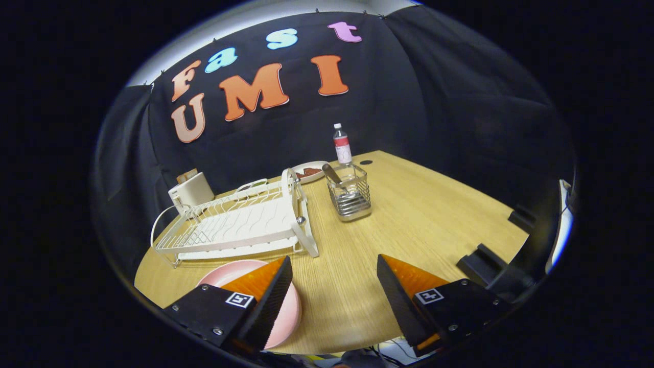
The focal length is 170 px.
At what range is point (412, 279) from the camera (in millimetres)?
89

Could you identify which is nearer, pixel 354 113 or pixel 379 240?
pixel 379 240

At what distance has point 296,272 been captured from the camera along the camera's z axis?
0.707 ft

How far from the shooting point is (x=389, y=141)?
2.647 feet

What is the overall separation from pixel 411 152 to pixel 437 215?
2.257 ft

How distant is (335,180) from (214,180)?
0.82m

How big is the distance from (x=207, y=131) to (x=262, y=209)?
0.67m

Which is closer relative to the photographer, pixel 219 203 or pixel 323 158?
pixel 219 203

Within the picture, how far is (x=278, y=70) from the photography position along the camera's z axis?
0.58 metres

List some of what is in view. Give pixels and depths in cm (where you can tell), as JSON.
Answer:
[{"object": "wire basket", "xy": [350, 197]}, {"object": "clear bottle", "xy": [341, 145]}, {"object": "pink plate", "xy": [287, 312]}, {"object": "white toaster", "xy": [190, 191], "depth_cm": 49.1}, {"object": "white dish rack", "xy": [240, 222], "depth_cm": 38.7}, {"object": "pale wooden desk", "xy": [419, 225], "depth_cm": 24.5}]

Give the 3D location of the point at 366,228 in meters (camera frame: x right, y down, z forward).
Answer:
(0.063, 0.074, 0.279)

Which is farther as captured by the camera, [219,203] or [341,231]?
[219,203]

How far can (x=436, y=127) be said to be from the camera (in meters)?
0.71

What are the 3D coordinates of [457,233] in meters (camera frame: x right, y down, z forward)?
(0.195, 0.076, 0.195)

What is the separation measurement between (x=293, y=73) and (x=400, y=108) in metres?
0.58

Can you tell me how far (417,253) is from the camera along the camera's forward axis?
193 millimetres

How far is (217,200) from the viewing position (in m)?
0.42

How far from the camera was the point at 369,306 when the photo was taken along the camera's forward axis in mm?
140
